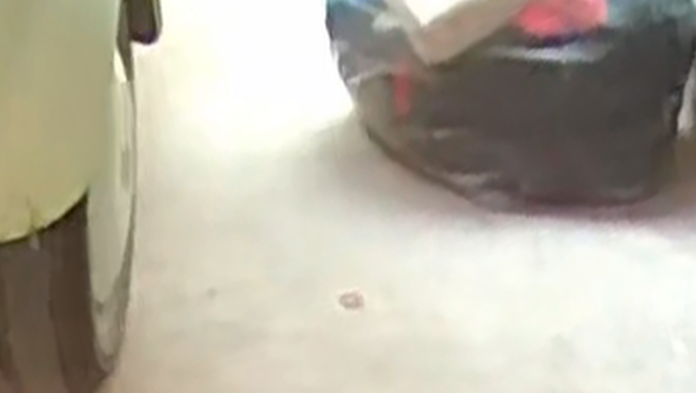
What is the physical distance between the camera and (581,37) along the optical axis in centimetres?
172.1

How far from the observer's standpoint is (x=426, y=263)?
5.260 feet

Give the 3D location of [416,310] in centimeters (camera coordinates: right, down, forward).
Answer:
(6.8, 11.3, 152.8)

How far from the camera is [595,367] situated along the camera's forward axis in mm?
1480

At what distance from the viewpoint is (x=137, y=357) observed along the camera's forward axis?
1.412 metres

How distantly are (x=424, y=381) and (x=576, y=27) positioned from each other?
0.499 metres

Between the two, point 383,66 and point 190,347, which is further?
point 383,66

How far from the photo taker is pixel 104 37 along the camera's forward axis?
149.2 centimetres

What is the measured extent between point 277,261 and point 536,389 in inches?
11.22

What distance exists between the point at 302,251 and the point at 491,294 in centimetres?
19.8

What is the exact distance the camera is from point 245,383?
1470 millimetres

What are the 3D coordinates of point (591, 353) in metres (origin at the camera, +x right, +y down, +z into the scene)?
(0.235, 0.152, 1.493)

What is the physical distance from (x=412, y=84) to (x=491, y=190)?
158mm

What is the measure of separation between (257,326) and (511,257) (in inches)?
11.52

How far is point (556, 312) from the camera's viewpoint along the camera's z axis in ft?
5.033

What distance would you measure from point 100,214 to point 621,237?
67.4 centimetres

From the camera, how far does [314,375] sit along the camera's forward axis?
140.7 cm

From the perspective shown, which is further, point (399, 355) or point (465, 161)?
point (465, 161)

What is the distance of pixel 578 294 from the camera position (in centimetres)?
156.9

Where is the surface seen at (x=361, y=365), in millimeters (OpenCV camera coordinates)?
(12, 158, 1434)

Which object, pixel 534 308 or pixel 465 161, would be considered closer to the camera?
pixel 534 308
